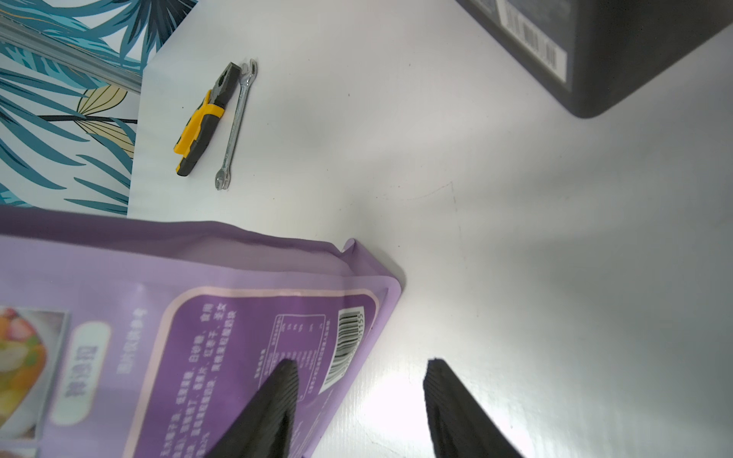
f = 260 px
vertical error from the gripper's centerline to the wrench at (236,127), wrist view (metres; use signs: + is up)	0.048
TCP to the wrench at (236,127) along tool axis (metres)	0.266
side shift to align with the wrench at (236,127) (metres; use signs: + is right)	-0.154
